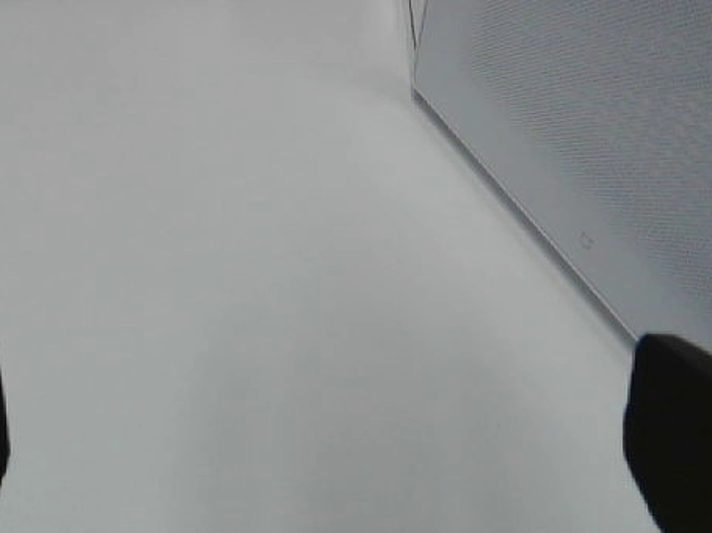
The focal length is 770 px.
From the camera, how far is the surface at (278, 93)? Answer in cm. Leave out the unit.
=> 53
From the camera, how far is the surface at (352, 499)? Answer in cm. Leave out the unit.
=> 36
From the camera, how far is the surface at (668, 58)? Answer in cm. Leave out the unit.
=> 34
